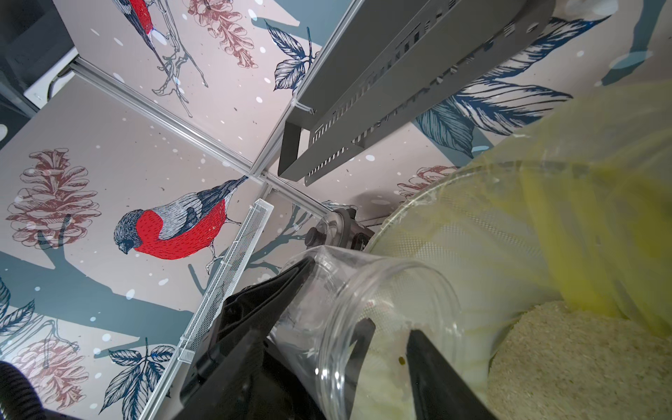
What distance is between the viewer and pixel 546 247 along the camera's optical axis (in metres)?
0.211

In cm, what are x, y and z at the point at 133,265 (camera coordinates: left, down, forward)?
(56.5, 15.2, 66.2)

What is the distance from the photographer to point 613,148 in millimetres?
124

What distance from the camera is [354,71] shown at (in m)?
0.342

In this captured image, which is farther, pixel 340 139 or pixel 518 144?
pixel 340 139

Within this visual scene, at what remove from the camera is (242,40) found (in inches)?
17.19

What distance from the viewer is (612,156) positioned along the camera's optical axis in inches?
4.86

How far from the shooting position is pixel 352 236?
1.935 ft

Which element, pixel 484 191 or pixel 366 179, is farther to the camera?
pixel 366 179

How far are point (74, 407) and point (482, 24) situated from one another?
100.6 cm

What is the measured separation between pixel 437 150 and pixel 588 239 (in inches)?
13.64

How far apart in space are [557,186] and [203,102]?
73.7cm

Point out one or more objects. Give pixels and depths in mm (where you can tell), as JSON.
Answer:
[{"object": "wide jar", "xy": [366, 308]}, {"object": "yellow bag", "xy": [600, 217], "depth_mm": 143}, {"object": "moldy rice", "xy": [581, 364], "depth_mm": 259}]

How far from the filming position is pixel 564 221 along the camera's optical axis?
0.562 feet

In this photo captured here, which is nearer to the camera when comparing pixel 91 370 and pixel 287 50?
pixel 287 50

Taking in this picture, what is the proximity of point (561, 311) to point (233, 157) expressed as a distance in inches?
33.89

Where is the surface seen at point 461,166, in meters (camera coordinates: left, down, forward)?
(-0.268, -0.081, 0.496)

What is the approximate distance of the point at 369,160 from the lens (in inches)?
23.61
